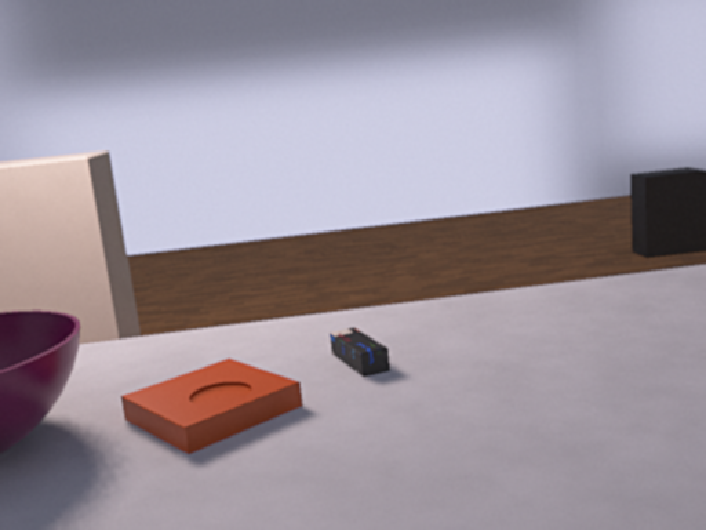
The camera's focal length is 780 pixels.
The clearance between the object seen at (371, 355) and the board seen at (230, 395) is 0.059m.
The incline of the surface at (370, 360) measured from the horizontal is 89°.
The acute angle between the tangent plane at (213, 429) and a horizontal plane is 90°.
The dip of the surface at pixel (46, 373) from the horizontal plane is 73°.
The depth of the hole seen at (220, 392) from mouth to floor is 0.003m.
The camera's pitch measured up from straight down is 78°.
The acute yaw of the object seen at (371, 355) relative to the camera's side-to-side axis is 68°.
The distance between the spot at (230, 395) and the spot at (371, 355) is 0.110m.
